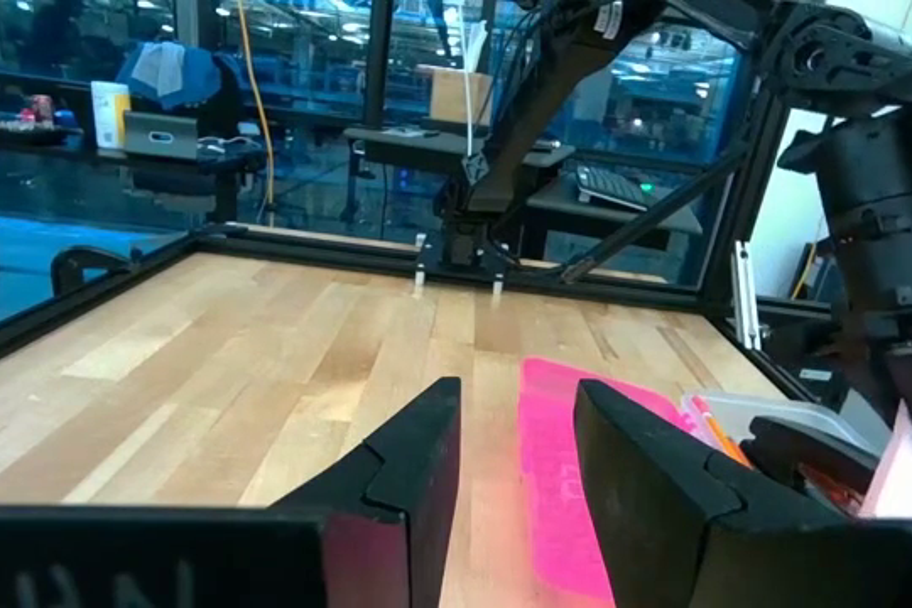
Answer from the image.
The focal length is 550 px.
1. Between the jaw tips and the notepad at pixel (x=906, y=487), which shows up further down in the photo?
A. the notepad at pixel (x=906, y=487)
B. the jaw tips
A.
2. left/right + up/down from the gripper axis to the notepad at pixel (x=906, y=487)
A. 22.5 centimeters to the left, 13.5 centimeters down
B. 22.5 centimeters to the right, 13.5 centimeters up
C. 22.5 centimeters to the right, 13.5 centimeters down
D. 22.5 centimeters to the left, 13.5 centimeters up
C.
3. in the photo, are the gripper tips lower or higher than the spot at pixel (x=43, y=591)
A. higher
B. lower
A.
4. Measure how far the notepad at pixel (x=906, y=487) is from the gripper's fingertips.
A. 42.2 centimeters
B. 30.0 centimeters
B.
